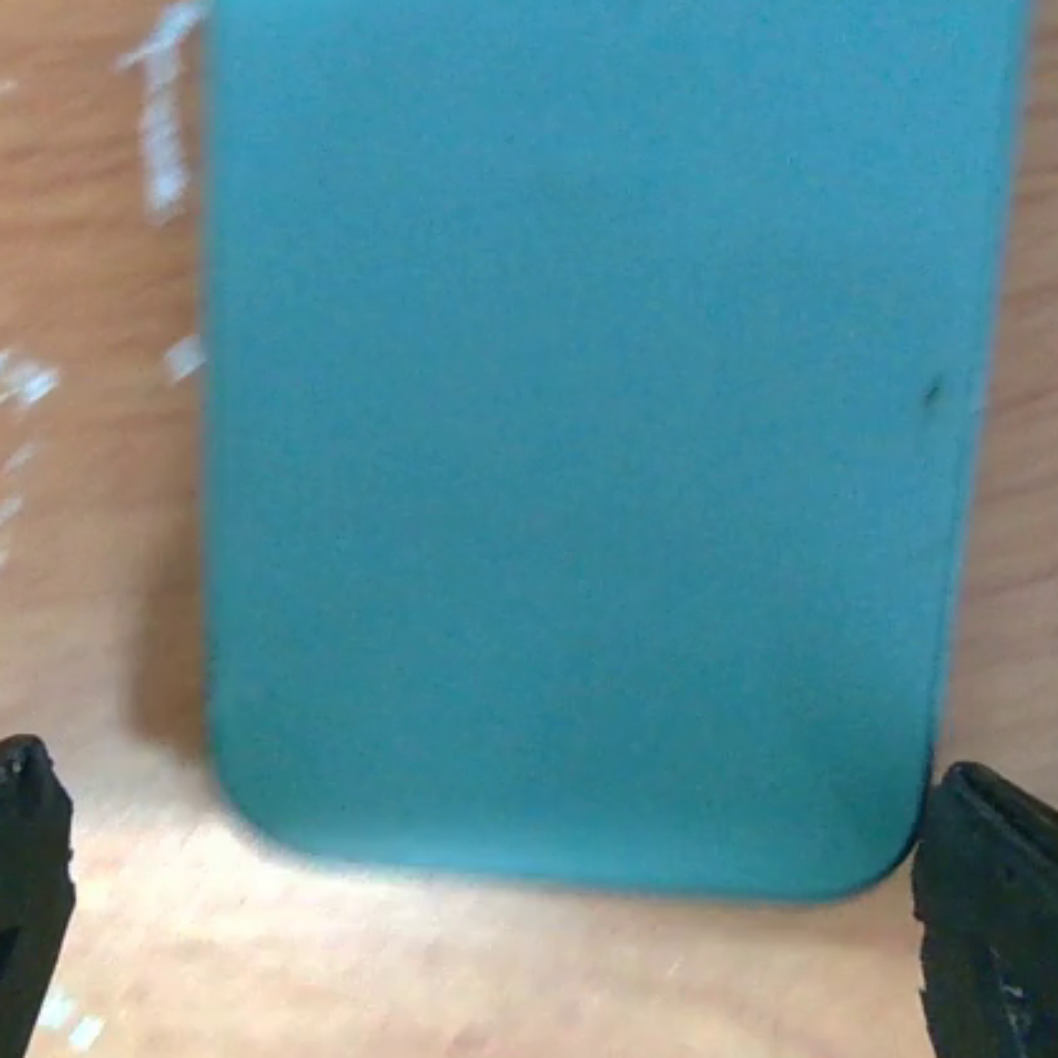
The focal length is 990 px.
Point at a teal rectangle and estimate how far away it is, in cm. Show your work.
Position in the image: (585, 358)
Endpoints: (210, 368), (982, 376)
Apparent size = √((982 − 210)² + (376 − 368)²) = 772 px
Physical size ≈ 7.1 cm
Distance = focal length × physical size / apparent size = 990 × 7.1 / 772 = 9.1 cm
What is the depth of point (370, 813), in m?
0.098
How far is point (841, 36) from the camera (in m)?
0.085
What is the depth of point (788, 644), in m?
0.092
